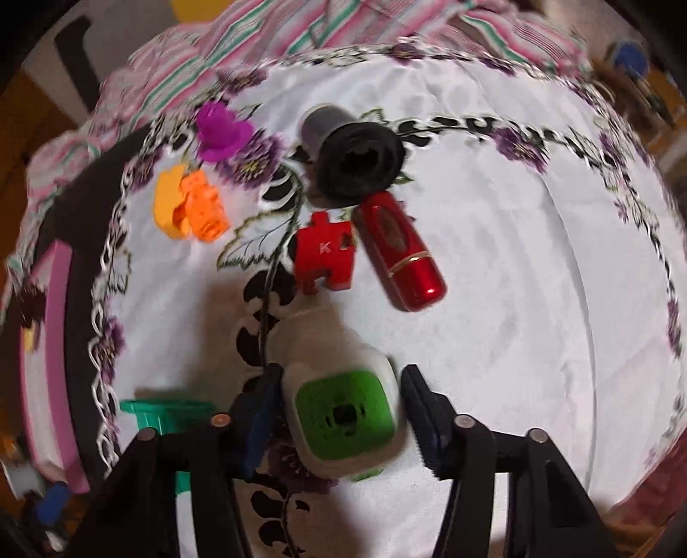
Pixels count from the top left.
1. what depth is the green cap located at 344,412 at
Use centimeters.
About 9.6 cm
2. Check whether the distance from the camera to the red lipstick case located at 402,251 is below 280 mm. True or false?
True
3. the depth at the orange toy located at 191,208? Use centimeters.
About 15.3 cm
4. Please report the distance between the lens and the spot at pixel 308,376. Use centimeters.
About 10.0 cm
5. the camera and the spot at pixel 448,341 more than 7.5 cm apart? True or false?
True
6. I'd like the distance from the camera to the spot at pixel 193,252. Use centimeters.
About 16.7 cm
